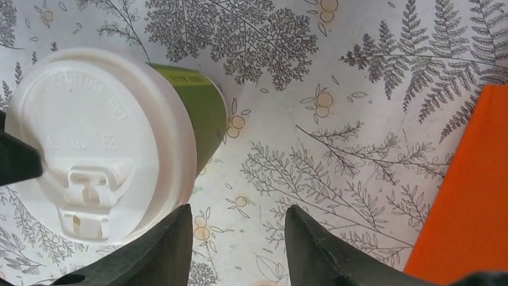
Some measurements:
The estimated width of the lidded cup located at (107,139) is 9 centimeters.
